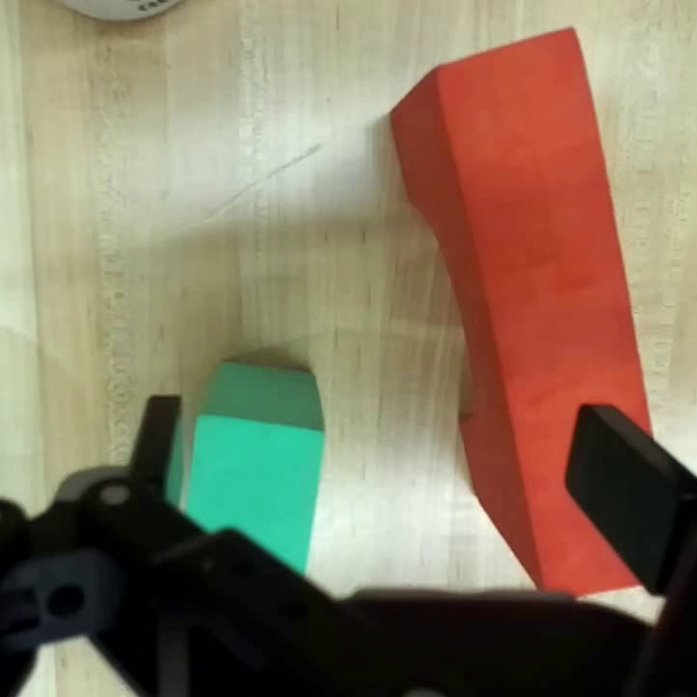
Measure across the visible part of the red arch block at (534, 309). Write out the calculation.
Physical size ≈ 14.8 cm
Opposite edges: (478, 54), (597, 591)
Size in pixels = √((597 − 478)² + (591 − 54)²) = 550 px
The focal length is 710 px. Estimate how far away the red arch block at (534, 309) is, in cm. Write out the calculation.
Distance = focal length × physical size ÷ size in pixels = 710 × 14.8 ÷ 550 = 19.1 cm
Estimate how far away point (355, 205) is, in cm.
25.6
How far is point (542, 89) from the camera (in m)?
0.175
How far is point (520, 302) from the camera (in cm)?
18.7
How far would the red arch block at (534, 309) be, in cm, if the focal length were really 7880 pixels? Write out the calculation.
Distance = focal length × physical size ÷ size in pixels = 7880 × 14.8 ÷ 550 = 212.0 cm
